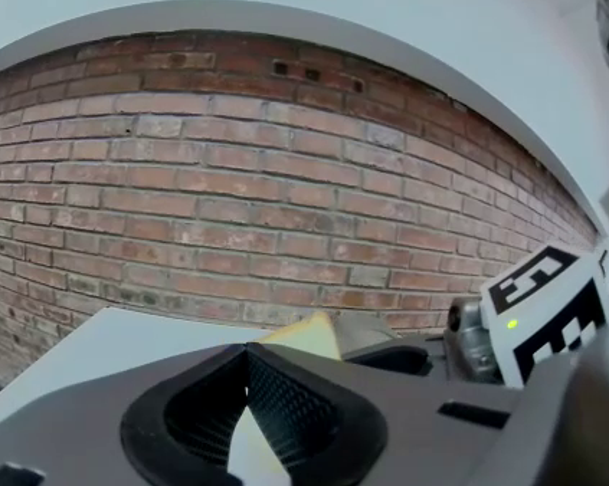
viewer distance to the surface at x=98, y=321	323 millimeters
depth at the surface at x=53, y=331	345 millimeters
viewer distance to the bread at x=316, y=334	155 millimeters
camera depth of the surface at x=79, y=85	289 millimeters
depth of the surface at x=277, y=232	484 millimeters
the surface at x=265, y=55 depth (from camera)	415 millimeters
